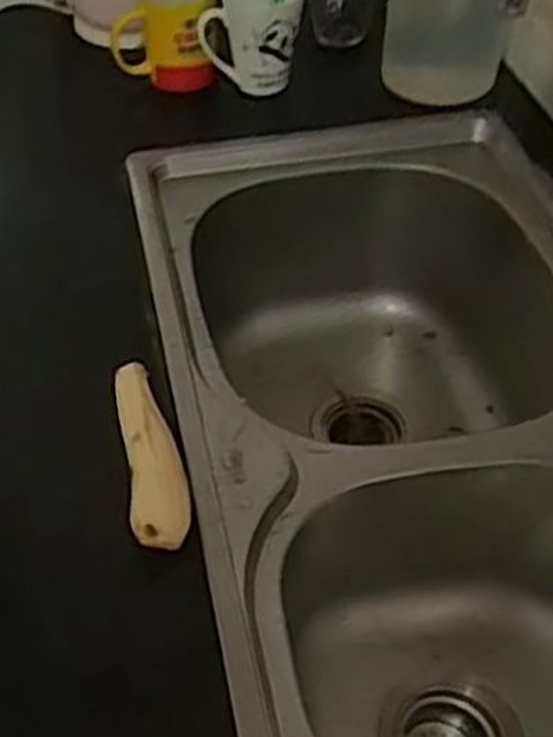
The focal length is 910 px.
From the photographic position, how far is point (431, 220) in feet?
2.991

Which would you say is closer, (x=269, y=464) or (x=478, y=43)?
(x=269, y=464)

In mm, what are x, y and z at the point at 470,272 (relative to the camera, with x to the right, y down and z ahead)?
(192, -93, 942)

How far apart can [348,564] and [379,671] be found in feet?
0.318

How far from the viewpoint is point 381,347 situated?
985mm

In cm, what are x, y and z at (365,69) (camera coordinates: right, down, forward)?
(9.5, -32.5, 105.8)

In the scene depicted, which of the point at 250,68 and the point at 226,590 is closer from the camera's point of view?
the point at 226,590

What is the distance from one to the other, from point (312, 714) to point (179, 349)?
30.7 centimetres

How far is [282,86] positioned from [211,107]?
0.073 metres

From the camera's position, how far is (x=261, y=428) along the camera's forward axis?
2.161 feet

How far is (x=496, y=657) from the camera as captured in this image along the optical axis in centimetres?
71.3

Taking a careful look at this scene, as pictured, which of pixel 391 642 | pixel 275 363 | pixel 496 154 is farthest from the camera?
pixel 275 363

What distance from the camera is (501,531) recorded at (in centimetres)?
70.5

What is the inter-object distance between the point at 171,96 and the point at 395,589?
22.00 inches

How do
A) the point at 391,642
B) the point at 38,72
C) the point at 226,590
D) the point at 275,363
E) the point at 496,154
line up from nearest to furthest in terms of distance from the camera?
the point at 226,590 → the point at 391,642 → the point at 496,154 → the point at 275,363 → the point at 38,72

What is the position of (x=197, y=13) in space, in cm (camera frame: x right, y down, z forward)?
(-7.8, -33.9, 91.7)

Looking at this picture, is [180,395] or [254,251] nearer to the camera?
[180,395]

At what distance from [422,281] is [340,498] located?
376 mm

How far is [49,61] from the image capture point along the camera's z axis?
1110mm

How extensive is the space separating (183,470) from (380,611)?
0.735ft

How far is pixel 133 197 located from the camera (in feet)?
2.792

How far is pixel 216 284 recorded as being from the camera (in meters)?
0.932

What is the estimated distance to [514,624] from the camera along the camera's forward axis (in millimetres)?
730
